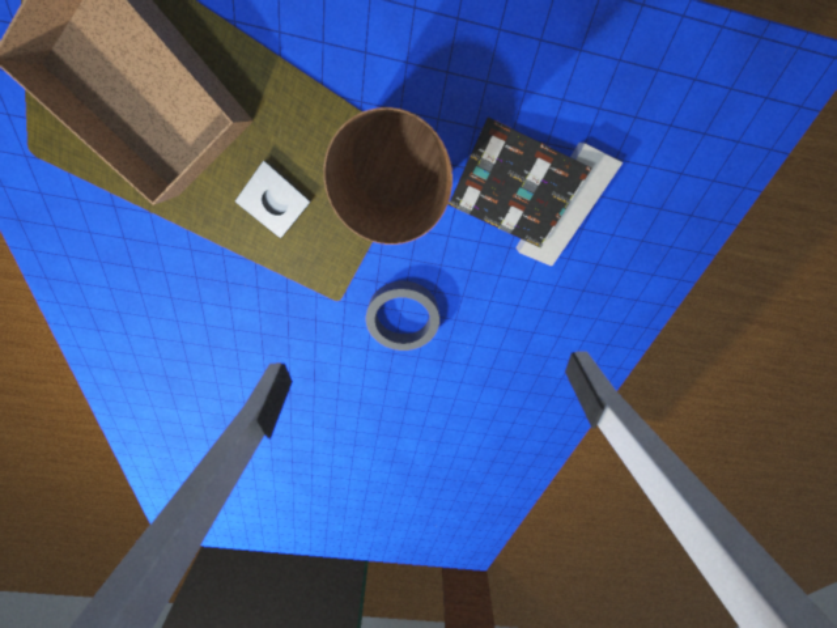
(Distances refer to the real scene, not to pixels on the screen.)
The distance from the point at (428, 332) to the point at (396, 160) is 22.1 centimeters.
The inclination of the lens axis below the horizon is 57 degrees.
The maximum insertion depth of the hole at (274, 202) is 0.9 centimeters.
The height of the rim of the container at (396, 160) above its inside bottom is 10.8 centimeters.
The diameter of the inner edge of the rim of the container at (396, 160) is 10.1 centimeters.
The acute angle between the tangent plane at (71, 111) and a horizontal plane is 90 degrees.
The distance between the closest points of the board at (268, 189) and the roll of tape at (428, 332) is 13.2 centimeters.
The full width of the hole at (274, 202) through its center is 3.0 centimeters.
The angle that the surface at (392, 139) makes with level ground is 0 degrees.
